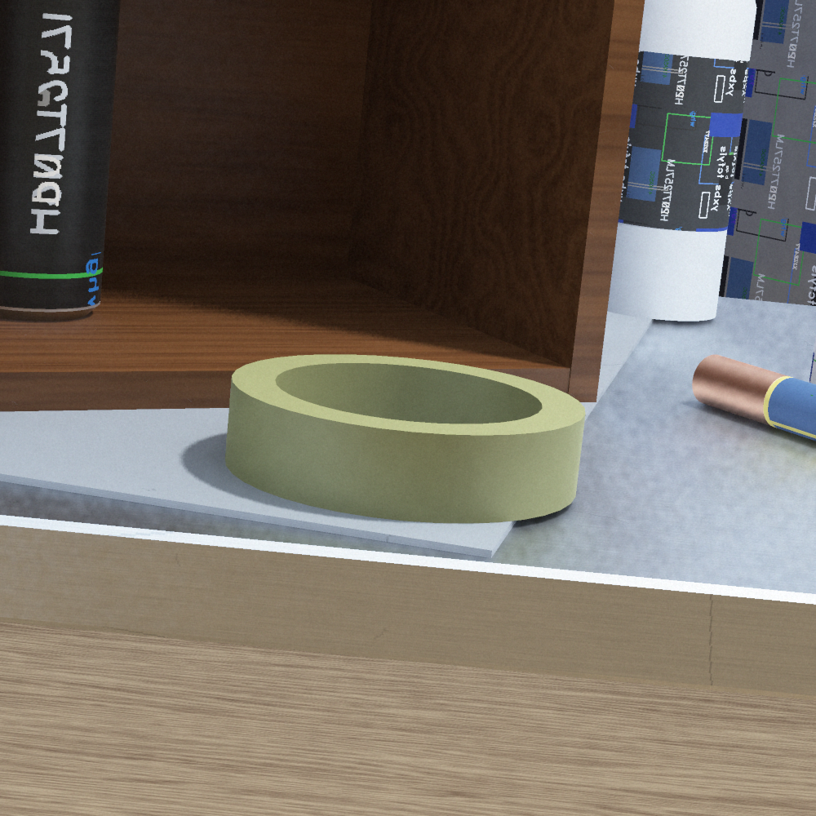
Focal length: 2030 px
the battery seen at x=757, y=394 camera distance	70.1 cm
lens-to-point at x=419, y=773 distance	223.4 cm
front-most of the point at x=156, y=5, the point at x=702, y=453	the point at x=702, y=453
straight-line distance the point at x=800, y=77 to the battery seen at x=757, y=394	422.6 cm
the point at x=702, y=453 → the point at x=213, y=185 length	25.5 cm
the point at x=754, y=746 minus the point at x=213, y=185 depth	160.3 cm
